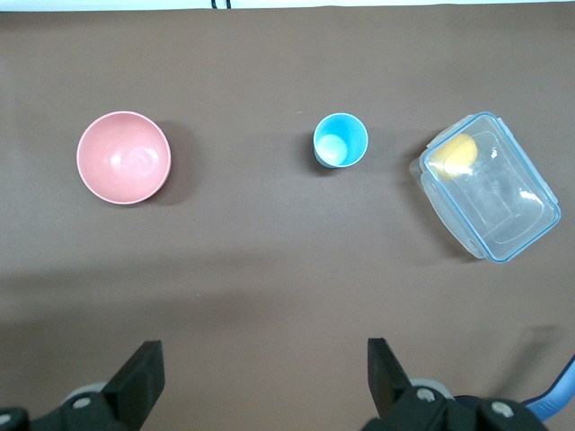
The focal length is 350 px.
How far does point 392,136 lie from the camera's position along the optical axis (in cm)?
56.8

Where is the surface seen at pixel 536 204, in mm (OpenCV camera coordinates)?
(367, -19, 510)

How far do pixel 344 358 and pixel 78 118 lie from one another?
576 mm

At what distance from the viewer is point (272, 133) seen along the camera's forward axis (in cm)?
56.1

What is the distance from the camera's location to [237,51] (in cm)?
55.8

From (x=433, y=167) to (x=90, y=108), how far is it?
0.54 m

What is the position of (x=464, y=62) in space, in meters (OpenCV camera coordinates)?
(0.290, -0.257, 0.572)

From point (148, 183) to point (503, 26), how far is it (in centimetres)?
63.4

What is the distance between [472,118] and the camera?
50.1cm

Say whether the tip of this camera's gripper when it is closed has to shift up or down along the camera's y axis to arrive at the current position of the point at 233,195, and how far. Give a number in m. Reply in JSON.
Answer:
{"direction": "up", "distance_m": 0.094}

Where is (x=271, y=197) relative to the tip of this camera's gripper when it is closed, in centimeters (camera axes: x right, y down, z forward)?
(-1.8, -9.0, 39.7)

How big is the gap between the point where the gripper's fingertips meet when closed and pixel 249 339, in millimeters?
423

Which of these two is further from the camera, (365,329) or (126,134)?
(365,329)

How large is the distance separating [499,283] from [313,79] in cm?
45.8

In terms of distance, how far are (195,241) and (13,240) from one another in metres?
0.29

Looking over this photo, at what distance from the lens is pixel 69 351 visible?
0.55m

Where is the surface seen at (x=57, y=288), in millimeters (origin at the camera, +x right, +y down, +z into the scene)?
(-370, 114, 548)

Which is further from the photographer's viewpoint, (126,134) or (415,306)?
(415,306)

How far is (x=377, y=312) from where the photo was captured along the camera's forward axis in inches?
22.36

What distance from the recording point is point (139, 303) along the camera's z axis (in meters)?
0.55

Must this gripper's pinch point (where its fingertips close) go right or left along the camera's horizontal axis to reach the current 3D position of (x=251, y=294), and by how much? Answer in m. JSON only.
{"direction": "left", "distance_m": 0.051}

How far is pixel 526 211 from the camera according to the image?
1.682 feet

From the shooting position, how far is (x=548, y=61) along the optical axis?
577mm

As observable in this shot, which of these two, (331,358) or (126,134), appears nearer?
(126,134)
